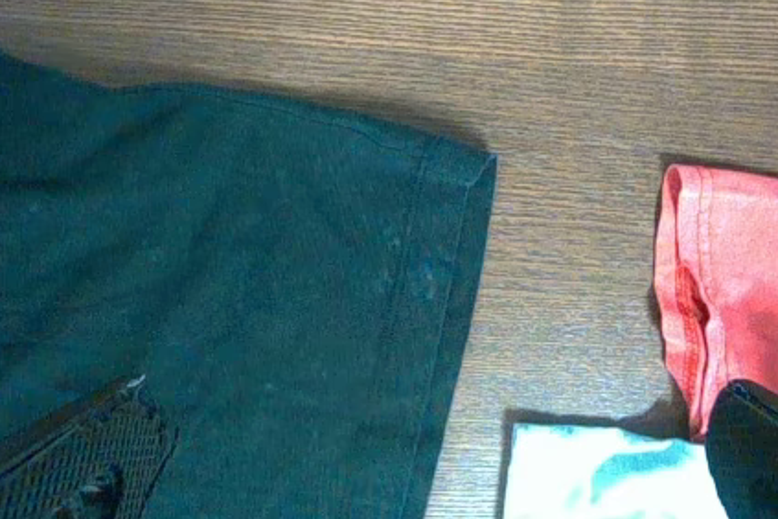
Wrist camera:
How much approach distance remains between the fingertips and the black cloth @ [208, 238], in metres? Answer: 0.145m more.
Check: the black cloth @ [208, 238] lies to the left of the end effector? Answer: Yes.
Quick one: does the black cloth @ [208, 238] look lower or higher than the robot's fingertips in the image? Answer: In the image, the black cloth @ [208, 238] appears higher than the robot's fingertips.
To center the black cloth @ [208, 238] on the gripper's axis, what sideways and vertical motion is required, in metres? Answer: The gripper should go 0.095m left and 0.050m down.
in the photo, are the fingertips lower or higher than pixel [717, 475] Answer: The fingertips are higher in the photo.
